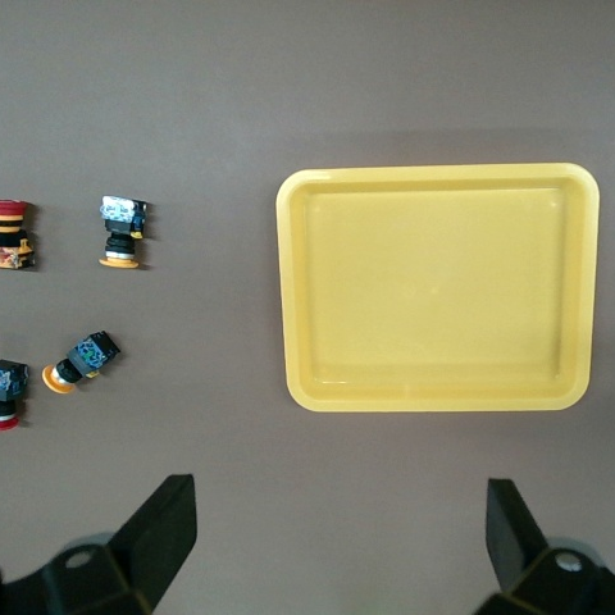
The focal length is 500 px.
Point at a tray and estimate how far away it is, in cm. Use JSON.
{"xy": [437, 282], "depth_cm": 55.3}
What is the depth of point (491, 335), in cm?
56.2
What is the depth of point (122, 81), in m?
0.53
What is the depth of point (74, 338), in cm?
58.9
